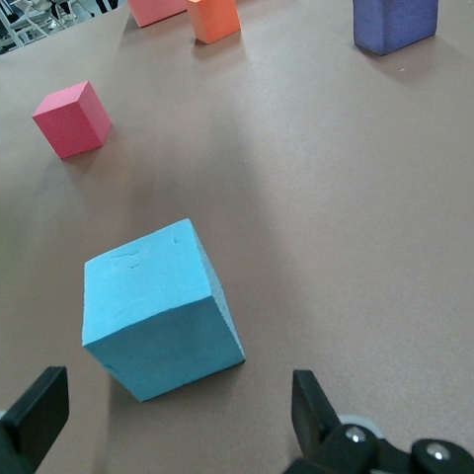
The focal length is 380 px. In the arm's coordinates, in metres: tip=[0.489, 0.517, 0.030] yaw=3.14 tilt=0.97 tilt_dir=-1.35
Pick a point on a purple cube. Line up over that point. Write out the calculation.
Purple cube: pixel (387, 25)
Going straight down, the gripper lands at: (212, 413)
Gap right in the picture ≈ 0.200 m
Gap up in the picture ≈ 0.330 m
Picture right, in the arm's axes = (cos(yaw), sin(yaw)) = (cos(3.14), sin(3.14)) = (-1.000, 0.002)
Picture up, in the arm's axes = (-sin(yaw), cos(yaw)) = (-0.002, -1.000)
Move = gap right × picture right + gap up × picture up = 0.200 × (-1.000, 0.002) + 0.330 × (-0.002, -1.000) = (-0.201, -0.330) m
New position = tip + move = (0.489, 0.517) + (-0.201, -0.330) = (0.288, 0.187) m
Length of the move = √((-0.201)² + (-0.330)²) = 0.386 m
Lined up to begin with (within 0.02 m)? 0.386 ≥ 0.02, so no
